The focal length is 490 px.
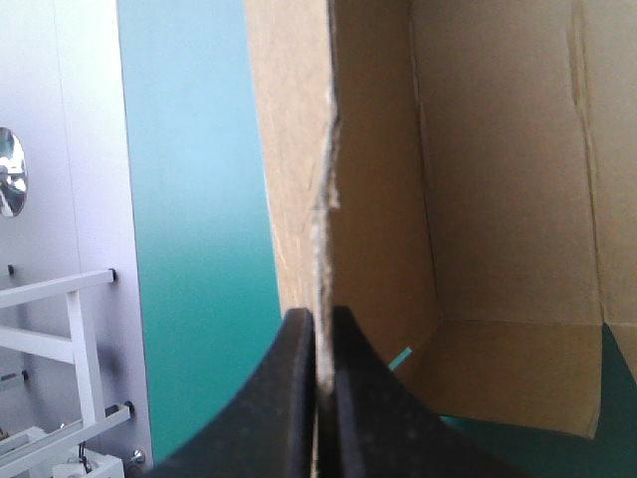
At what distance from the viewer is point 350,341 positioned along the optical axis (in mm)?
97

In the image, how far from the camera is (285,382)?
8.3 centimetres

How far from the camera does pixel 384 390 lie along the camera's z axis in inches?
3.15

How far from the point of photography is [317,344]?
0.332ft

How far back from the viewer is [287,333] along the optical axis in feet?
0.33

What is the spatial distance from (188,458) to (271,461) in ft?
0.04

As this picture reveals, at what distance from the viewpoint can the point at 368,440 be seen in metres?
0.07

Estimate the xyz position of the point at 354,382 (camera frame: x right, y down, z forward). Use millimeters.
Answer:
(7, 28, 83)

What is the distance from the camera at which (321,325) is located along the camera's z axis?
103 millimetres

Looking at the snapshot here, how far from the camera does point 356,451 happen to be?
6.4 cm

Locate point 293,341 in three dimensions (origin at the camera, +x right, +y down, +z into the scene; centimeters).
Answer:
(-0.4, 2.5, 9.8)

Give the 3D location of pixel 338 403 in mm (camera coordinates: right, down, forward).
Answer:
(4, 30, 79)

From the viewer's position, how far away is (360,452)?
0.207ft
